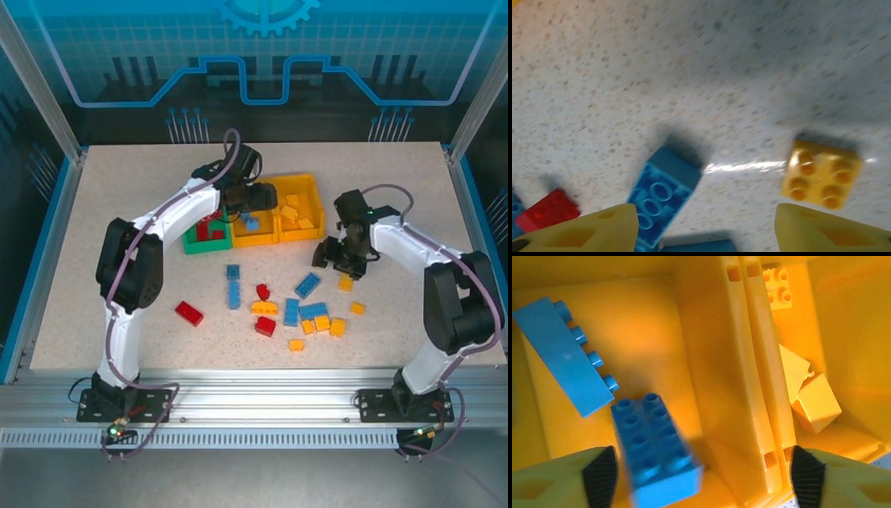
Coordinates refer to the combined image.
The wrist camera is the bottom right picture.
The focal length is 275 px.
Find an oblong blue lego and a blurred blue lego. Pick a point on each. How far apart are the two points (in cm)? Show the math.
Oblong blue lego: at (563, 355), depth ≈ 14.0 cm
Blurred blue lego: at (657, 454), depth ≈ 12.4 cm
Offset in the image plane ≈ 6.8 cm
Depth offset = 14.0 − 12.4 = 1.6 cm
Total distance = √(offset in the image plane² + depth offset²) = √(6.8² + 1.6²) = 7.0 cm
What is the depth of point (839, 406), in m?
0.225
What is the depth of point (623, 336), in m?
0.179
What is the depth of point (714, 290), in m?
0.135
